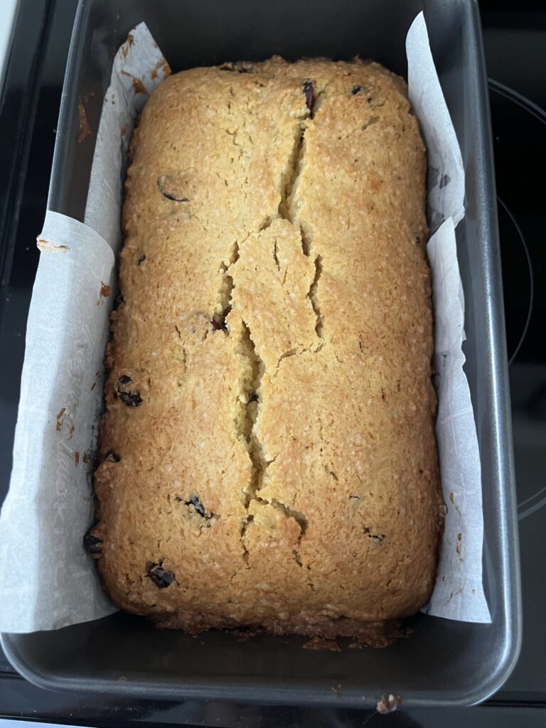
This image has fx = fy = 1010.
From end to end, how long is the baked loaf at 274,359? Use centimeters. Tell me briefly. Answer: Measured end to end, the baked loaf at 274,359 is approximately 20.0 centimeters.
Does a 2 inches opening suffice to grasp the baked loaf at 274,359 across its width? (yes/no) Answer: No
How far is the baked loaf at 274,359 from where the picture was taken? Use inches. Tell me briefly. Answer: From where the picture was taken, the baked loaf at 274,359 is about 13.8 inches away.
